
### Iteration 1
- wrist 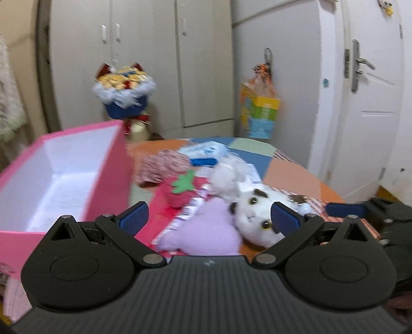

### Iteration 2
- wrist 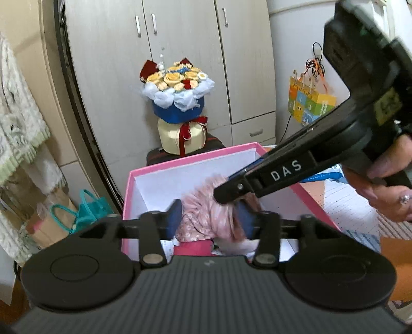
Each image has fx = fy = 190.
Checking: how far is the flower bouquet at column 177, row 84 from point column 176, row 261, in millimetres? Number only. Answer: 612
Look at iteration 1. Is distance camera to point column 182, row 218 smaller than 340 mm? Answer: Yes.
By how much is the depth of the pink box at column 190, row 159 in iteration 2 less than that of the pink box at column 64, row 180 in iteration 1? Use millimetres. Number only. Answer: 57
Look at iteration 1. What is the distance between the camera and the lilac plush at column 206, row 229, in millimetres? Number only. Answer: 214
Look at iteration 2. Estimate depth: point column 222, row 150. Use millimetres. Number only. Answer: 289
